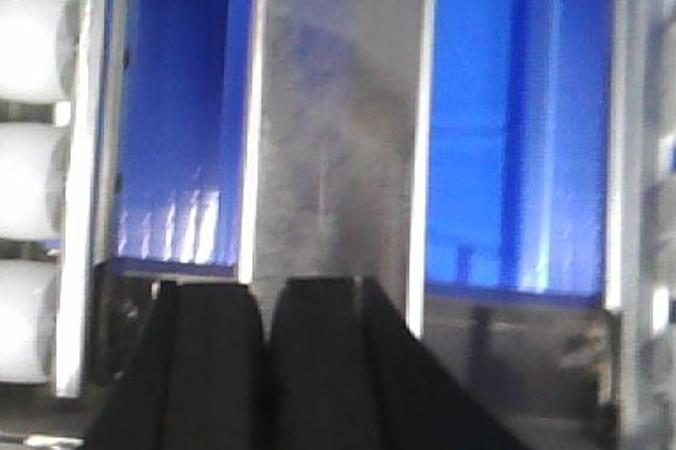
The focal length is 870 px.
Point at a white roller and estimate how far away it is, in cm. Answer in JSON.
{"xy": [4, 315], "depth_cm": 21.7}
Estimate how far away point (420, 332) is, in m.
0.214
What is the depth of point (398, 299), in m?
0.202
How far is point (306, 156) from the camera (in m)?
0.204
